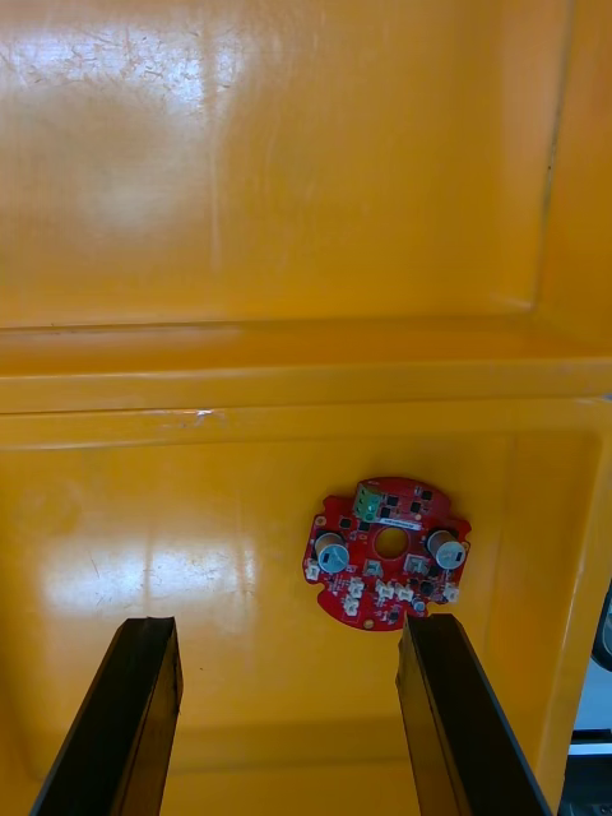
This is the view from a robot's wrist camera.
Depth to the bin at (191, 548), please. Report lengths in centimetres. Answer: Maybe 28.1 centimetres.
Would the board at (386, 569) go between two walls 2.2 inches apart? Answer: No.
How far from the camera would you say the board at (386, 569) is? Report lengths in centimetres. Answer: Roughly 27.8 centimetres.
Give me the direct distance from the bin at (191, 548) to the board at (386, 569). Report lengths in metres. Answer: I'd say 0.110 metres.
